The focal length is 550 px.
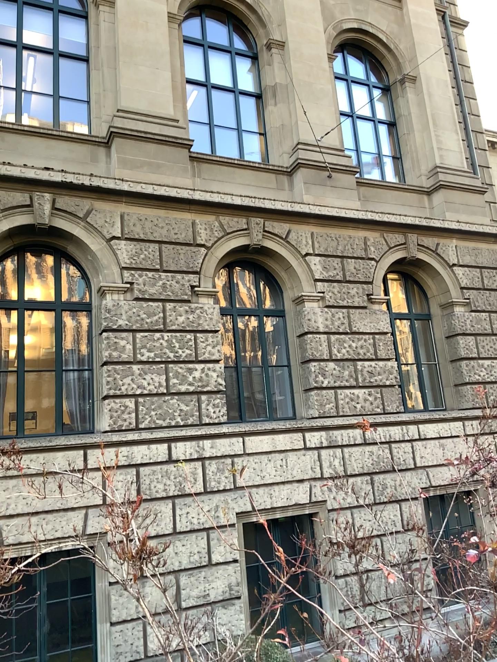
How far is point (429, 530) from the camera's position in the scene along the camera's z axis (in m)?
2.61

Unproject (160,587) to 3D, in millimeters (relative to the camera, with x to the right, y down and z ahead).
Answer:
(-308, 933, 1944)

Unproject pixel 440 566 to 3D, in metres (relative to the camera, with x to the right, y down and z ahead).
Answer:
(0.84, 1.06, 2.40)

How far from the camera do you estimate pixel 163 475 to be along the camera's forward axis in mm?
2027

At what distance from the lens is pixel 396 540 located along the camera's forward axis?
2553 mm

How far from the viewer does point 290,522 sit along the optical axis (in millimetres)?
2951

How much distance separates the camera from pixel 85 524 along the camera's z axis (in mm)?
1929

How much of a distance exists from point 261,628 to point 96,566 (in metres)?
0.63

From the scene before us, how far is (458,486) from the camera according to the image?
9.41 feet

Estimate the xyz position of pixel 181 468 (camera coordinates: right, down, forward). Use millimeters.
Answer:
(-251, 548, 2084)

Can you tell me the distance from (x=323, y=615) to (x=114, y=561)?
75 cm

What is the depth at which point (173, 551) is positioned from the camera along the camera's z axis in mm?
1992

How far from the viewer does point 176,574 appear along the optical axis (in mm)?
1982

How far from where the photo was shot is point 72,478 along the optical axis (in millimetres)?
1938
